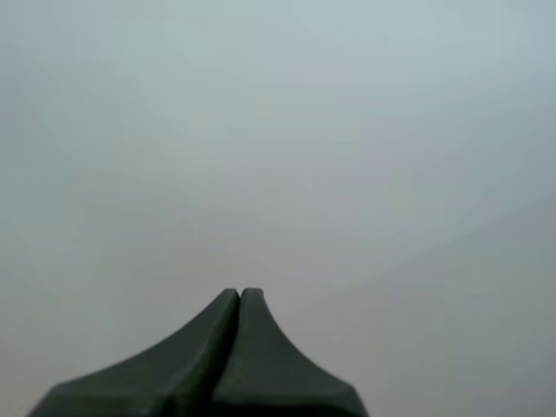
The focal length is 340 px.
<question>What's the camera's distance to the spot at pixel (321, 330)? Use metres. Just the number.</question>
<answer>0.390</answer>
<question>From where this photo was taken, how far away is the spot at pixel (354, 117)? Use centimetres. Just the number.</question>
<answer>31.9</answer>
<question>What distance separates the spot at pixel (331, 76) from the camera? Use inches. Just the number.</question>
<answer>12.3</answer>
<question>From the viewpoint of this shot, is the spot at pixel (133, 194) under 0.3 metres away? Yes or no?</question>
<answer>no</answer>
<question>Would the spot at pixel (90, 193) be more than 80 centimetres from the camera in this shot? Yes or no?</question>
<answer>no</answer>
